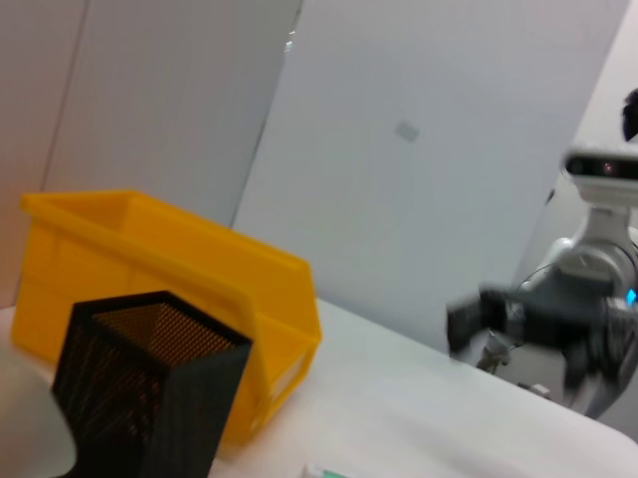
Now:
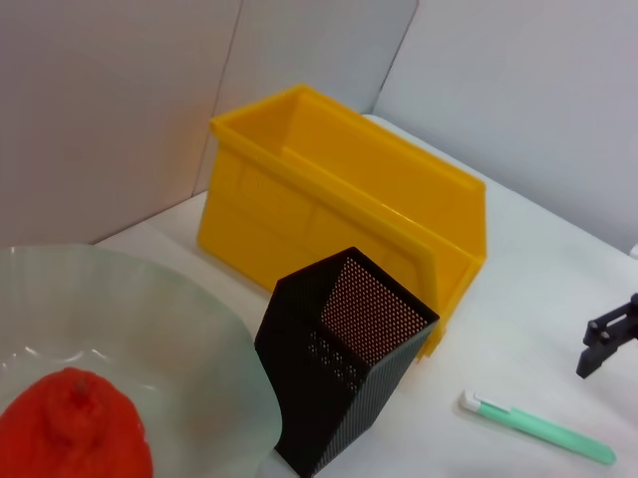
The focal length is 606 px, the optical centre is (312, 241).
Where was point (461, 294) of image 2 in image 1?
[294, 363]
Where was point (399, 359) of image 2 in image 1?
[211, 383]
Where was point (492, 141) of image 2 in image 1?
[334, 272]
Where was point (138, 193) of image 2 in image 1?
out of view
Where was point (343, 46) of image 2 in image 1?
[180, 177]
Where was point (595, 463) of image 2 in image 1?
out of view
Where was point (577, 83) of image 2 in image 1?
[396, 212]
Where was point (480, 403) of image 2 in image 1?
[323, 473]
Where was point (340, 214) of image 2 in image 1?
[158, 273]
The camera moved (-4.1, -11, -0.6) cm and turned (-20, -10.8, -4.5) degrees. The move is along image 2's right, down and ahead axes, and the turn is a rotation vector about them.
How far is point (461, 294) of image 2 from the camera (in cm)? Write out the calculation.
Same point in image 1: (294, 363)
Lens distortion: small
Without the rotation = (294, 363) rotated by (20, 10.8, 4.5) degrees = (409, 152)
Disparity in y = 152 - 294 = -142 px
Pixels from centre = 152 - 241 = -89 px
Depth = (focal length × move down - pixels from centre × move ahead) / disparity = (606 × (-11) - (-89) × (-0.6)) / (-142) = (-6666 - 53.4) / (-142) = -6719.4 / (-142) = 47.3 cm
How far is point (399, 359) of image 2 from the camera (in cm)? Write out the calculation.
Same point in image 1: (211, 383)
Lens distortion: small
Without the rotation = (211, 383) rotated by (20, 10.8, 4.5) degrees = (326, 164)
Disparity in y = 164 - 359 = -195 px
Pixels from centre = 164 - 241 = -77 px
Depth = (focal length × move down - pixels from centre × move ahead) / disparity = (606 × (-11) - (-77) × (-0.6)) / (-195) = (-6666 - 46.2) / (-195) = -6712.2 / (-195) = 34.4 cm
